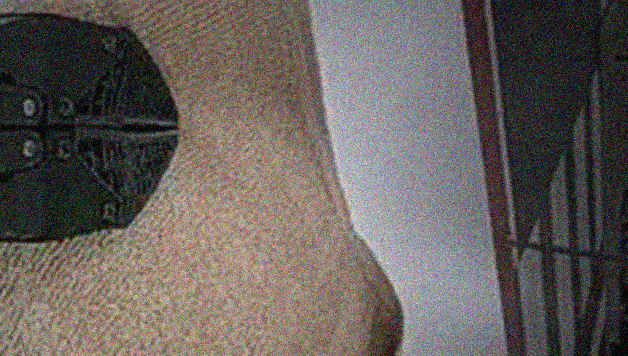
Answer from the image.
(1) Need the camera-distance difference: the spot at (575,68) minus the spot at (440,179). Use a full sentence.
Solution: Seen from the camera, the spot at (575,68) lies further off than the spot at (440,179) by about 372.8 cm.
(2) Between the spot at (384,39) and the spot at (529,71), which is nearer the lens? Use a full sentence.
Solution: In this photo, of the spot at (529,71) and the spot at (384,39), the one closer to the camera is the spot at (384,39).
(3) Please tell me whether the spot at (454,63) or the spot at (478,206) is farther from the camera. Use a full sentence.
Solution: Looking at the spot at (454,63) and the spot at (478,206), the one further back is the spot at (478,206).
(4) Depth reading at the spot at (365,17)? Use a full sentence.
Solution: The camera's distance to the spot at (365,17) comes out to 30.0 cm.
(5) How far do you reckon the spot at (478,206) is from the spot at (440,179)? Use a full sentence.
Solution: The spot at (478,206) and the spot at (440,179) are 7.4 cm apart.
